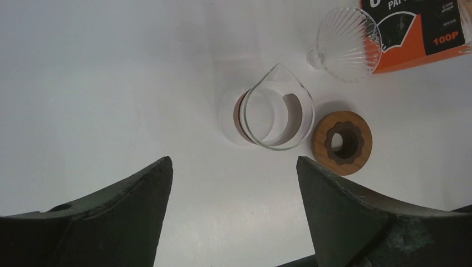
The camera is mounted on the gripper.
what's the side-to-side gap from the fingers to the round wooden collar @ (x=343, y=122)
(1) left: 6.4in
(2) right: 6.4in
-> 2
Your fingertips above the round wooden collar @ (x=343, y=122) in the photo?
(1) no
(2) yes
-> 1
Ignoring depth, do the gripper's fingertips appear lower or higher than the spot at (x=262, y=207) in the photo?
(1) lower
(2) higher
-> 2
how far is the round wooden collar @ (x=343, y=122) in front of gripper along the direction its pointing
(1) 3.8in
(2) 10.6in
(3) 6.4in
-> 3
